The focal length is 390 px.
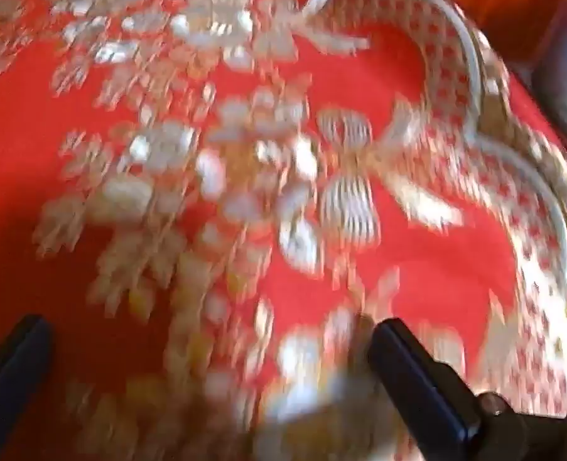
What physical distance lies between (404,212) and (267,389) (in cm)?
8.5

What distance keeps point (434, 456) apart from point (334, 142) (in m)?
0.12

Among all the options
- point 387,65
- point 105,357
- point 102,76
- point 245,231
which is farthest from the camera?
point 387,65

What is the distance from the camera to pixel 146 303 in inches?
4.58

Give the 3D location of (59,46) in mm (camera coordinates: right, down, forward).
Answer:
(-120, -103, 169)

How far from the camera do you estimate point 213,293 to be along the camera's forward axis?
0.400 feet

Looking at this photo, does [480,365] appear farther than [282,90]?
No

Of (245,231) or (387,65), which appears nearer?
(245,231)

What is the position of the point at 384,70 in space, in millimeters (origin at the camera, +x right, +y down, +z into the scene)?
(55, -80, 182)

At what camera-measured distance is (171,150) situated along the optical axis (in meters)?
0.14

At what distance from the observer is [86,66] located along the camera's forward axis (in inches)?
6.42

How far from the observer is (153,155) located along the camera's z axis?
0.470 ft

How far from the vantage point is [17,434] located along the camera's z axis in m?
0.09

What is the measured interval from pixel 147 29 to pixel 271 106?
0.297ft

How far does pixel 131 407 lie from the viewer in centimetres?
10.1

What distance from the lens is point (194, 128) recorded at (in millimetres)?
152

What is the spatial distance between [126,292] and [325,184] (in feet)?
0.27

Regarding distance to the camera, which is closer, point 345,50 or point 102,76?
point 102,76

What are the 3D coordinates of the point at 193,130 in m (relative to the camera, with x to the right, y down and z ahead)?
(-0.037, -0.041, 0.152)

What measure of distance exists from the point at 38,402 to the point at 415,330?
12.7cm

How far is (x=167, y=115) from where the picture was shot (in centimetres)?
15.4

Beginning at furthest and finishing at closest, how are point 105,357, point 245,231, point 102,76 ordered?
point 102,76 → point 245,231 → point 105,357

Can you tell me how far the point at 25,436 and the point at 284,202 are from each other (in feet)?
0.40
